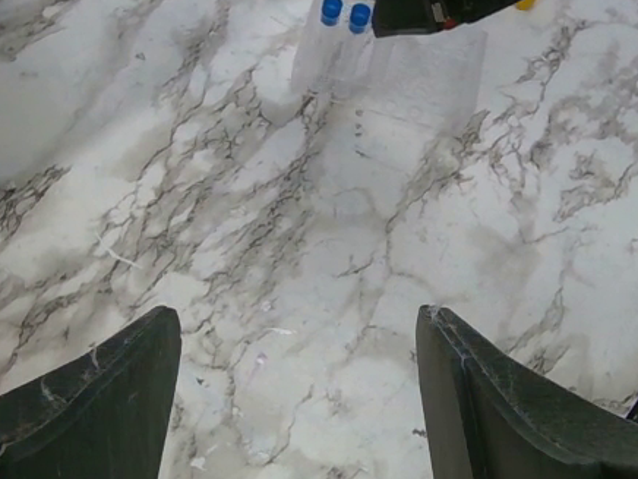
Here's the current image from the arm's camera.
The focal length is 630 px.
Query: In terms of distance from the camera, does the spot at (75, 339) exceed the spot at (442, 172)?
Result: No
Query: Give the 3D distance separating the spot at (518, 54) and the spot at (265, 21). Report lengths in mm.
Result: 207 mm
Query: camera to the spot at (575, 361) distance pls
Report lengths in mm.
Result: 411 mm
Query: What's the camera's distance to the spot at (461, 343)? Report lengths in mm.
Result: 115 mm
Query: How far apart, point to point, are the spot at (211, 429) and the spot at (461, 343)? Report lengths in mm.
Result: 284 mm
Query: Quick check: how far is the spot at (575, 361) from the spot at (75, 339)? Report lengths in mm.
Result: 317 mm
Query: For this image, determine the depth of the spot at (518, 54). Report lengths in mm.
Result: 513 mm
